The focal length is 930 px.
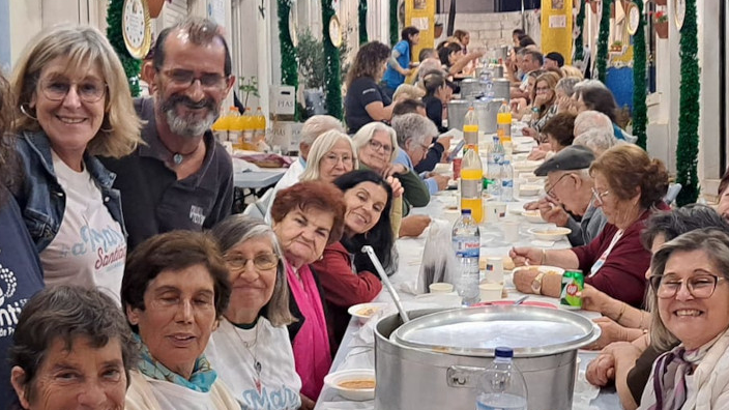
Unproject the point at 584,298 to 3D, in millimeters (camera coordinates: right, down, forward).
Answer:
(770, 328, 3225)

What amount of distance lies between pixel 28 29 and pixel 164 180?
511 cm

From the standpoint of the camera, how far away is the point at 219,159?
9.83 feet

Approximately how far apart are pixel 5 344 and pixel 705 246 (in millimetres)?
1493

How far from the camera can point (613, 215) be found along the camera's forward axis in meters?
3.67

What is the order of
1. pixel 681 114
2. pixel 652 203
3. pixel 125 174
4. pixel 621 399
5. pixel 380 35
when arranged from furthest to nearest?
pixel 380 35
pixel 681 114
pixel 652 203
pixel 125 174
pixel 621 399

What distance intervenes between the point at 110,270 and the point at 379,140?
2773 mm

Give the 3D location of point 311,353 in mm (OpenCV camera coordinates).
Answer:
(-170, 476, 2985)

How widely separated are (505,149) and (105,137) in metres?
6.34

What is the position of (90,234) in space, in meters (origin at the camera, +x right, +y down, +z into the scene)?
(-0.68, 0.07, 2.34)

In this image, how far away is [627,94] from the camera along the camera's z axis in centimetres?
1201

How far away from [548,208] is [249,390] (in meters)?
3.45

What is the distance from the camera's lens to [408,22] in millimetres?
22908

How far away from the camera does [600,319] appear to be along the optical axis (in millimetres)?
3059

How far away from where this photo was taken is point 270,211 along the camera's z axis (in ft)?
10.1

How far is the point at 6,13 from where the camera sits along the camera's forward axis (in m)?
6.84

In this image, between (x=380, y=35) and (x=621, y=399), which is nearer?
(x=621, y=399)

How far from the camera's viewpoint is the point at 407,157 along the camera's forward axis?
620 cm

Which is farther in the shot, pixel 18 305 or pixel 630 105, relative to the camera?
pixel 630 105

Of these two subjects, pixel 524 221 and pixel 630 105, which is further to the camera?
pixel 630 105

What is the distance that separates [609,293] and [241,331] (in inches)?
60.9

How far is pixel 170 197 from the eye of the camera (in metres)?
2.81

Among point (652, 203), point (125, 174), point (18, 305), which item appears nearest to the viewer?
point (18, 305)
